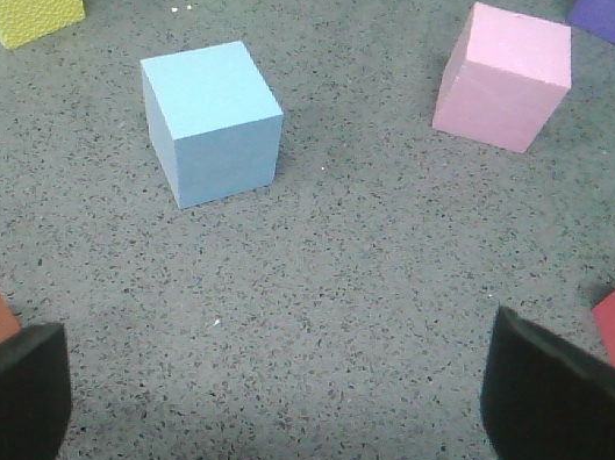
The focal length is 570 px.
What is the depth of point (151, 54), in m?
0.400
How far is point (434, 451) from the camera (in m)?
0.269
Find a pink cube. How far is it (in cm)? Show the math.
Position in the image: (505, 77)
Endpoints: (490, 144), (524, 15)
Size in the image = √((524 - 490)² + (144 - 15)²) = 133 px
Real size ≈ 8.2 cm
Depth = focal length · real size / size in the image = 570 · 8.2 / 133 = 35.1 cm
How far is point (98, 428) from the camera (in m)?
0.260
